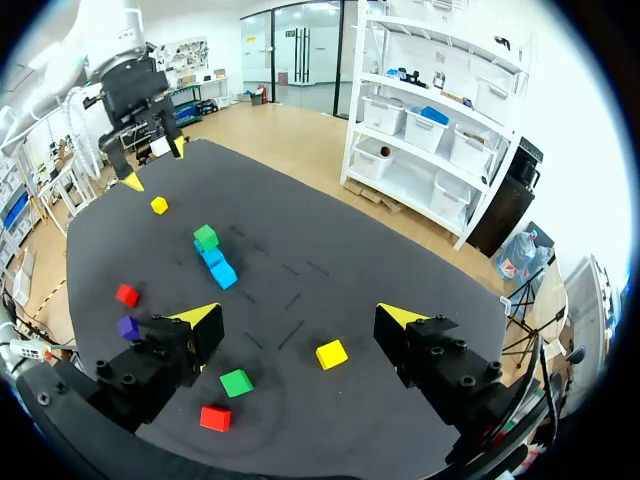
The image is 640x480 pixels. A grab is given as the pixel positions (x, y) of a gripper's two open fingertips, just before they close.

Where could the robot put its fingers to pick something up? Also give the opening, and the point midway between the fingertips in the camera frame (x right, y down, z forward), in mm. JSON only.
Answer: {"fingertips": [[219, 300], [235, 258]], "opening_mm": 85, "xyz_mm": [-132, 76, 330]}

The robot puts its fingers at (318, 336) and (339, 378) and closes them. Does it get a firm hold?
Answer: Yes

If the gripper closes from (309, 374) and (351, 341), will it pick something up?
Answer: Yes

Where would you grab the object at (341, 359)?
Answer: [[312, 364], [347, 349]]

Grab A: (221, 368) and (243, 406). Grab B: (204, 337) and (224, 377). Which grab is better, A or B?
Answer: A

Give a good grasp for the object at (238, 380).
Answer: [[223, 390], [257, 376]]

